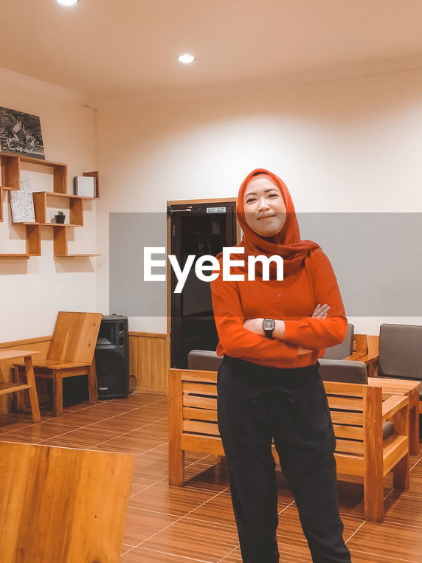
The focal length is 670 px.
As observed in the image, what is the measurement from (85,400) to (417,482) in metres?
3.79

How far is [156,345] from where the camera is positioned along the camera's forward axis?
753 cm

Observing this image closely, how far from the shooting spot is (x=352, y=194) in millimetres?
6448

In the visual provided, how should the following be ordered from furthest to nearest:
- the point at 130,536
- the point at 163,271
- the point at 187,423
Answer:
the point at 163,271 → the point at 187,423 → the point at 130,536

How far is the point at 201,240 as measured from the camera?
7199mm

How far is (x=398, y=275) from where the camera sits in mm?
6266

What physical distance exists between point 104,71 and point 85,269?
2.28 metres

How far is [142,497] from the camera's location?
422 centimetres

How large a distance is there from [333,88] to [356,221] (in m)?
1.32

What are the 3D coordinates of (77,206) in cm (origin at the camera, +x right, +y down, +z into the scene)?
(-148, -83, 745)

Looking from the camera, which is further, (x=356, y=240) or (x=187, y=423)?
(x=356, y=240)

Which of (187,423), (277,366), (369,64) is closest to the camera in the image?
(277,366)

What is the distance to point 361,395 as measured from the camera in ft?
12.6

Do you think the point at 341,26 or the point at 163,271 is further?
the point at 163,271

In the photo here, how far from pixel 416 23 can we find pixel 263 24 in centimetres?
121

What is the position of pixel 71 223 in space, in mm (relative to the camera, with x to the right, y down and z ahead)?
(-1533, -641, 7352)

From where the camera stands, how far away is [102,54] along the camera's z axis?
19.7ft

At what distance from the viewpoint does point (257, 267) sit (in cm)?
234

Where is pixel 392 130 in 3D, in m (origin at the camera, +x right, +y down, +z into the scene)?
(1.70, -1.41, 6.24)

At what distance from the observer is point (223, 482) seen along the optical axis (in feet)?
14.8

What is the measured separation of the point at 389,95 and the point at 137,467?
4.04 meters

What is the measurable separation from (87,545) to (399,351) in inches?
188

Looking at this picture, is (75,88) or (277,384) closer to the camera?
(277,384)
